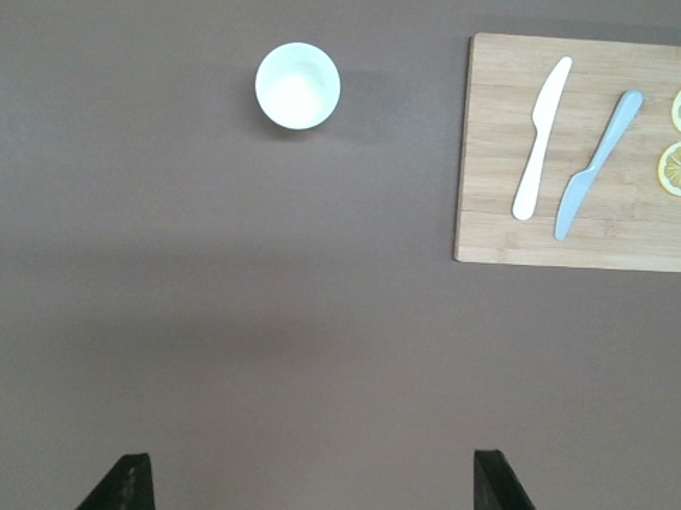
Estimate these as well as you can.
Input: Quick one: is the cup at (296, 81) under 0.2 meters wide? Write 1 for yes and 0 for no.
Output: 1
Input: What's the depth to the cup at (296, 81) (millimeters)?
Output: 523 millimeters, roughly.
